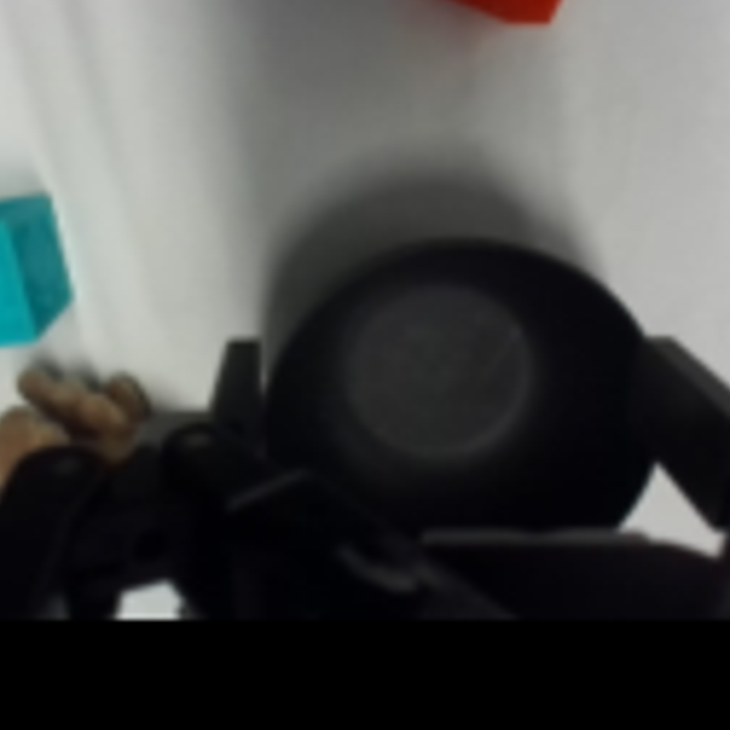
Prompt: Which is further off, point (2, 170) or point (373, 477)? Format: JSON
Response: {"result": "point (373, 477)"}

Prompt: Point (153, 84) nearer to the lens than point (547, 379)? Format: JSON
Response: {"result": true}

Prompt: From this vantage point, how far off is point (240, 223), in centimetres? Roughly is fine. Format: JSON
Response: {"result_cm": 33}

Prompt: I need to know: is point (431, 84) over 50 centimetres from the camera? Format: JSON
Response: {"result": false}

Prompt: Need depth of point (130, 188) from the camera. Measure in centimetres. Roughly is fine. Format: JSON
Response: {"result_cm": 32}

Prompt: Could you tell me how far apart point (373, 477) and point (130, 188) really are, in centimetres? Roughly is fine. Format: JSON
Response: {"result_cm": 19}

